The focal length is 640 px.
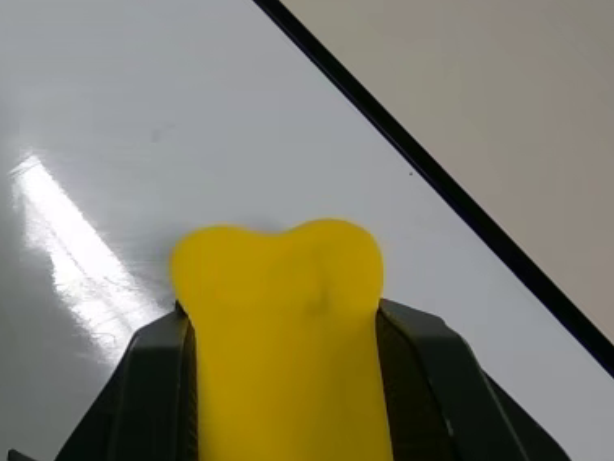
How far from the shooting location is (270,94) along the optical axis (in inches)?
5.14

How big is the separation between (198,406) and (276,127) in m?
0.061

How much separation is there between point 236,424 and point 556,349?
6.1 centimetres

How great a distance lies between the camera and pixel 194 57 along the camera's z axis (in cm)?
13.1

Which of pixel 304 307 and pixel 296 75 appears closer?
pixel 304 307

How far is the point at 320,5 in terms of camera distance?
147 mm

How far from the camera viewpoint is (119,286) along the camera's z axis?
112 millimetres

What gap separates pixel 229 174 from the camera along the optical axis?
0.123 metres

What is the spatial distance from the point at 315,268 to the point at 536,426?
40mm

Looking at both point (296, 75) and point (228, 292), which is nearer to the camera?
point (228, 292)

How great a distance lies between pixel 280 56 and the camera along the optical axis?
134mm

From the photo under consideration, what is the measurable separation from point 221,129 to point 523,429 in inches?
3.12

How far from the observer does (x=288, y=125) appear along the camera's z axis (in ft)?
0.421

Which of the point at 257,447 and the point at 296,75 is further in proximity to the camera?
the point at 296,75

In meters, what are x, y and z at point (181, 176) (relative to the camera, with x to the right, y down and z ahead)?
(-0.024, -0.010, 0.121)

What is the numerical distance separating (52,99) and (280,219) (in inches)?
1.99

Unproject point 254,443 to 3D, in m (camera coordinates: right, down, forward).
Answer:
(-0.007, 0.029, 0.086)

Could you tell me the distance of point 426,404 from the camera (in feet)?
0.250

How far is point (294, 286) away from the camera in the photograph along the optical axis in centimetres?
9.9

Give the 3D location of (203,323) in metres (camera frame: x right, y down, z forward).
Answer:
(-0.015, 0.014, 0.094)
